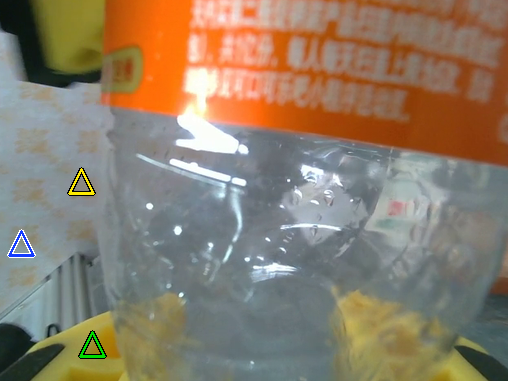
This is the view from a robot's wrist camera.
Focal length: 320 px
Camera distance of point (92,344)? 6.4 cm.
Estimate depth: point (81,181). 62.6 cm.
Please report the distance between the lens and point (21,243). 61.3 cm.
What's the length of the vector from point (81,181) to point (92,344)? 64.1 cm.
